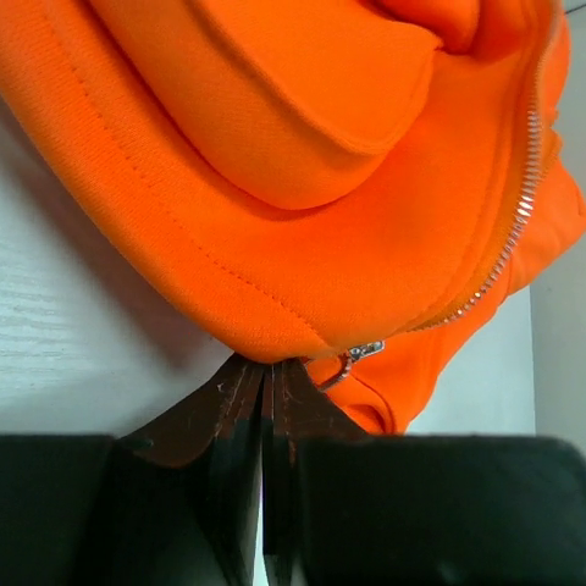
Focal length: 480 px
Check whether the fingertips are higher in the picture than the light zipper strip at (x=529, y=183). no
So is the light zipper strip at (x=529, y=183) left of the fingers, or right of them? right
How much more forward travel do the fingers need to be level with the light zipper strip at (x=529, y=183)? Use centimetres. 4.7 cm
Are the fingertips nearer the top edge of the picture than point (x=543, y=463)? yes
